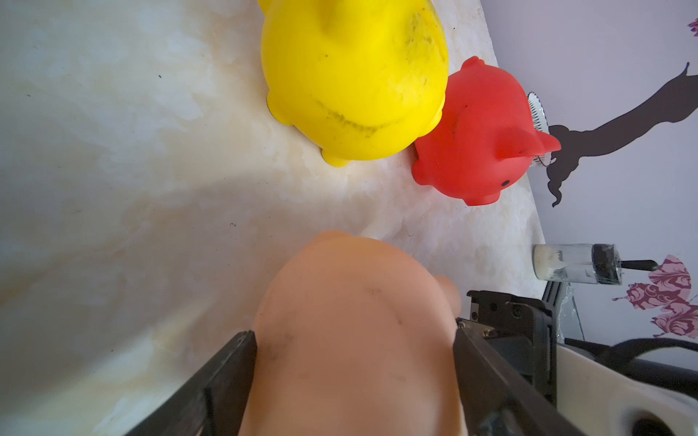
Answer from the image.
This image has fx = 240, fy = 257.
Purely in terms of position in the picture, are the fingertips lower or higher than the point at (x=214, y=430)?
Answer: higher
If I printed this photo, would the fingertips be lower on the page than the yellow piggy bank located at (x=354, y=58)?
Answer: yes
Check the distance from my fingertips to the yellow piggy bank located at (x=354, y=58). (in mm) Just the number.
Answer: 114
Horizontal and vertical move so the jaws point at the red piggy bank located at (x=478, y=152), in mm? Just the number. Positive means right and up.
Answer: (106, 36)
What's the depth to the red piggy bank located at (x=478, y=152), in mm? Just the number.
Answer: 203
